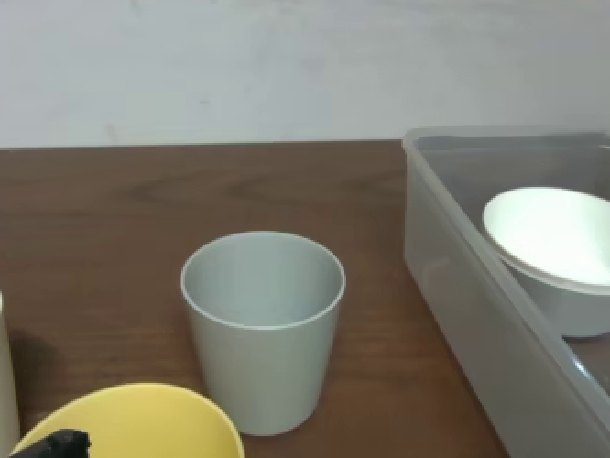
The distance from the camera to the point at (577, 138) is 0.423 meters.
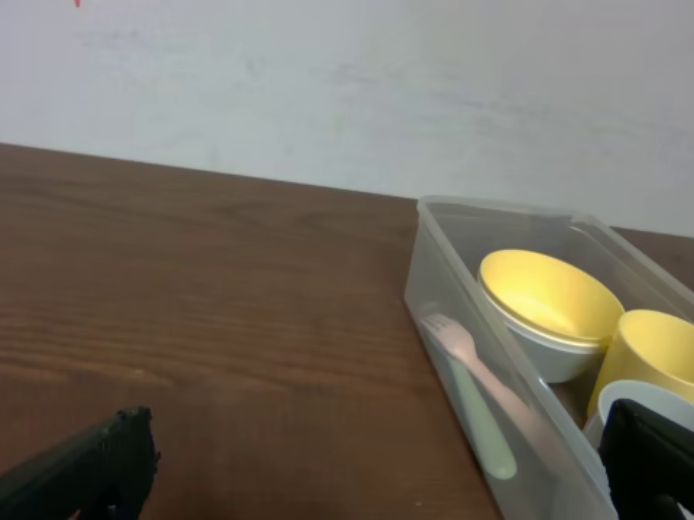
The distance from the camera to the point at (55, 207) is 0.460 meters.
